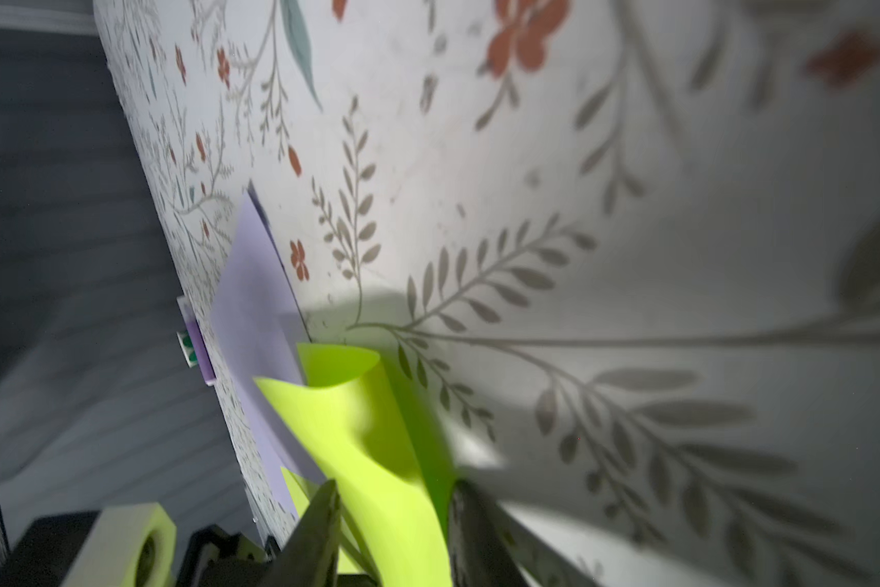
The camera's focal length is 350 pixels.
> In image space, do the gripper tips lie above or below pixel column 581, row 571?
above
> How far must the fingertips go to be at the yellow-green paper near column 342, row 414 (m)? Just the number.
0.030
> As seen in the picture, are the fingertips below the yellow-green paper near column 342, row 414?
yes
